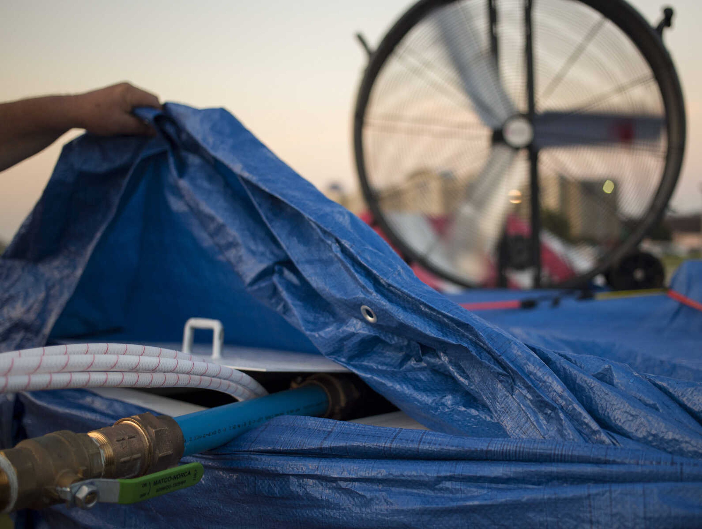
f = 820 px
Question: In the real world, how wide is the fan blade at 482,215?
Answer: The fan blade at 482,215 is roughly 14.6 centimeters across.

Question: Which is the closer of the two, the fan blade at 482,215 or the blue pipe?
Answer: Measured from the camera, the closer of the fan blade at 482,215 and the blue pipe is the blue pipe.

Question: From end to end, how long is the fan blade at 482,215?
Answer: Based on the photo, the length of the fan blade at 482,215 is estimated at 40.8 centimeters.

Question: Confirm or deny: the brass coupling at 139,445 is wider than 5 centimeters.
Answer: yes

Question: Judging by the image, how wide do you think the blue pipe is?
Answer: To fit around the blue pipe, the fingers should spread 3.9 centimeters.

